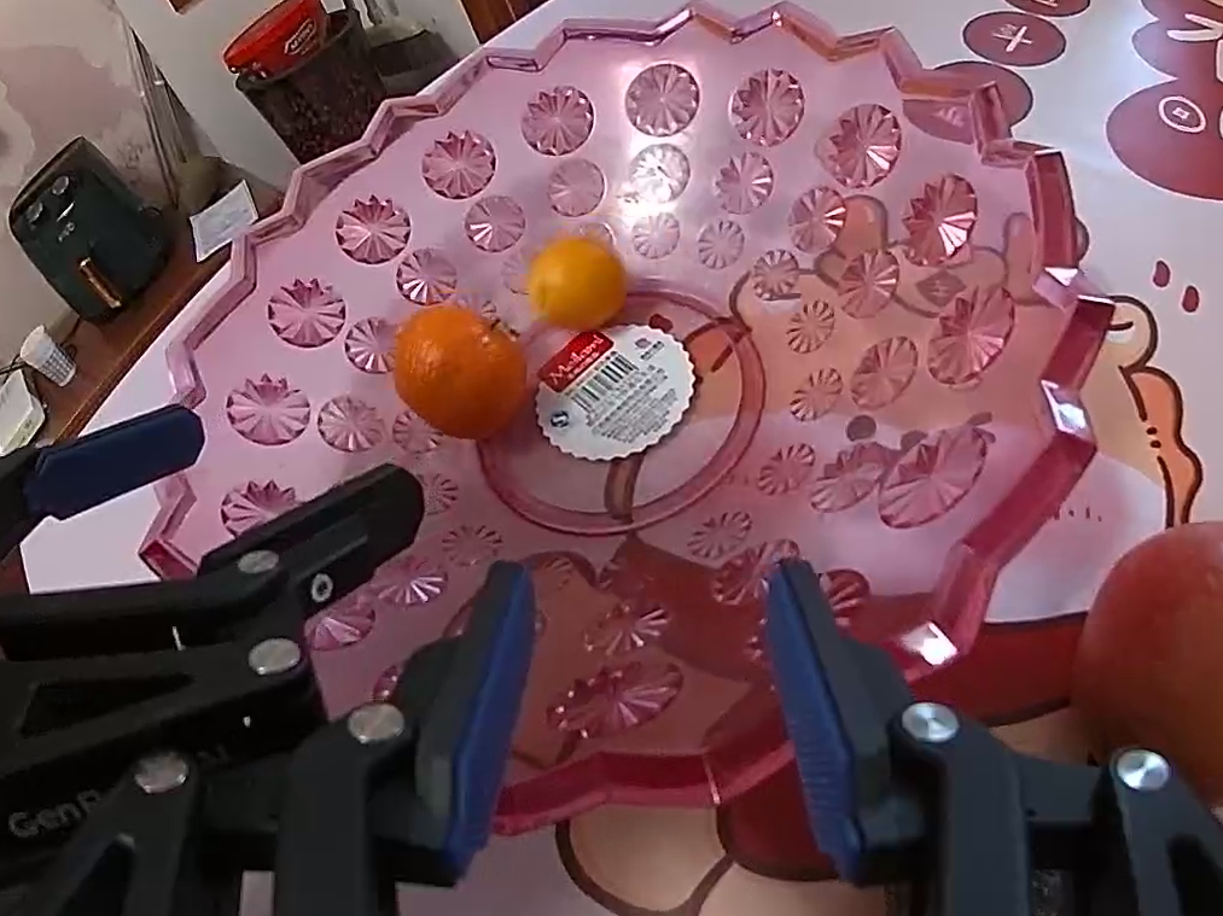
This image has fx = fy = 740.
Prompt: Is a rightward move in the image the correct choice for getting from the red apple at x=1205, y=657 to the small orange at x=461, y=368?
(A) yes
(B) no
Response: B

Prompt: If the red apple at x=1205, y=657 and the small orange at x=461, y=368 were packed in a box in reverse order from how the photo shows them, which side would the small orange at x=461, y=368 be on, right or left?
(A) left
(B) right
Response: B

